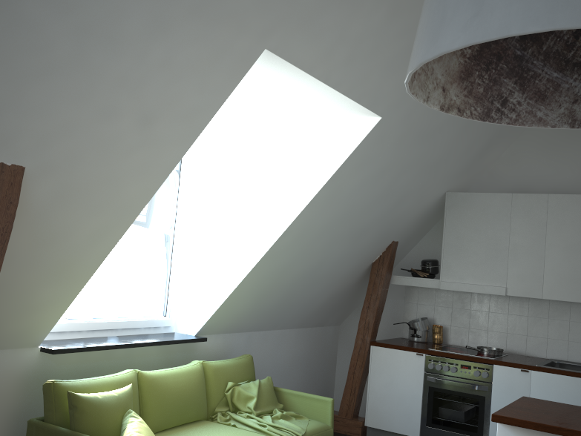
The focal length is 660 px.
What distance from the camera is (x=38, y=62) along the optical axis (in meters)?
2.44

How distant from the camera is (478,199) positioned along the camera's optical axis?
19.8ft

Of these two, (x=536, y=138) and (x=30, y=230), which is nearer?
(x=30, y=230)

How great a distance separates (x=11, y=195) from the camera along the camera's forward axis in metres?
2.72

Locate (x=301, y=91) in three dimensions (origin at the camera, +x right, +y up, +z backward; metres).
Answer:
(0.07, 0.75, -3.91)

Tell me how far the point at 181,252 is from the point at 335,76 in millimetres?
2096

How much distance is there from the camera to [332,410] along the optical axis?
4.83 m

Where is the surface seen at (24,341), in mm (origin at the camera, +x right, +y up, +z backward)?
(-1495, -693, -3658)

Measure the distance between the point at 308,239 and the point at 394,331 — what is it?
7.27 feet

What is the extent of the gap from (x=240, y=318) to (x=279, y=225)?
39.9 inches

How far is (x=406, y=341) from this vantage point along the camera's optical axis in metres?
6.42

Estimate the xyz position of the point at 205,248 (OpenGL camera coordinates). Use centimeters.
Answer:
(-66, -24, -505)

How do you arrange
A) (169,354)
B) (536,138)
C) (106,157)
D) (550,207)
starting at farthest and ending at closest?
(536,138) > (550,207) > (169,354) > (106,157)

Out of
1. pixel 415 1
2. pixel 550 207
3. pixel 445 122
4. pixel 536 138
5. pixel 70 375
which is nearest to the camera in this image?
pixel 415 1

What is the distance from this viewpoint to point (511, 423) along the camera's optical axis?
321 cm

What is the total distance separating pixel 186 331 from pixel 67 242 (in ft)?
6.41

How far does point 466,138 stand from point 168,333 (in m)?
2.92

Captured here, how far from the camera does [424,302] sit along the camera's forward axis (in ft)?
21.9

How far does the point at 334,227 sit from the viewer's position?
5.19 m

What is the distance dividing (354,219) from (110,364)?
7.22 ft

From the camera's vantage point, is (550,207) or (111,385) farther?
(550,207)

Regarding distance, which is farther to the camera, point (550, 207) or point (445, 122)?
point (550, 207)

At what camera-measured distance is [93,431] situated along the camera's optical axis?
340 centimetres
